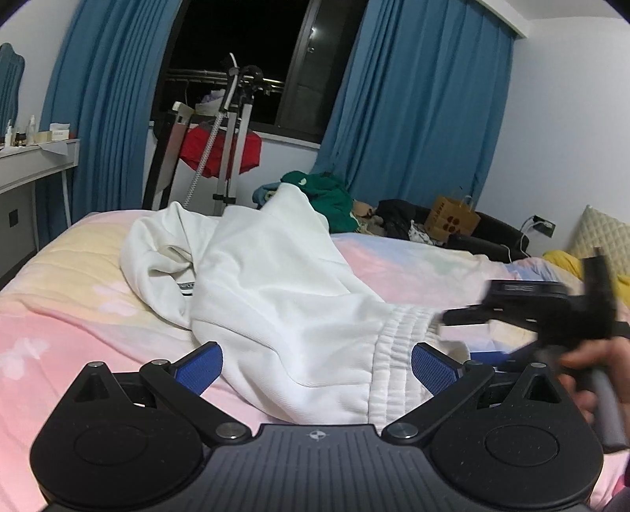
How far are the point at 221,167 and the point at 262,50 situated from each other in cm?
109.1

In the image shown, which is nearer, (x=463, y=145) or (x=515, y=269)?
(x=515, y=269)

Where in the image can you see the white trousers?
(284, 284)

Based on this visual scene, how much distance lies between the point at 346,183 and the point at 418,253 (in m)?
1.149

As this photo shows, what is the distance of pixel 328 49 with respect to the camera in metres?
1.570

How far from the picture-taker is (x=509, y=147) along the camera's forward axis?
173.7 centimetres

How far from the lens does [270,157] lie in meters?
1.713

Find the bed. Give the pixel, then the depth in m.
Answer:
[67, 284], 0.294 m

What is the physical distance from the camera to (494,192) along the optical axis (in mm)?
1904

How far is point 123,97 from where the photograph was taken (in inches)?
49.64

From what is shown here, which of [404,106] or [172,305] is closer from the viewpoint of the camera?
[172,305]

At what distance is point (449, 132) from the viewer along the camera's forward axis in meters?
1.756

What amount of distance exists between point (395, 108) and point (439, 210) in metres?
0.741

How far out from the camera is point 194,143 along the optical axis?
47.92 inches

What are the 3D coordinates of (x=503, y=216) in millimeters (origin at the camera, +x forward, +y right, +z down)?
(1832, 1375, -424)

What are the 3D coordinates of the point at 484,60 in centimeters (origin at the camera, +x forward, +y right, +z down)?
(153.3, 129.2, -165.1)

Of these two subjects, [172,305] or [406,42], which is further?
[406,42]

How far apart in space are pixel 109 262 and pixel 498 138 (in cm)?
251.1

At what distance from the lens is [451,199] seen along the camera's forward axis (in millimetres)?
1794
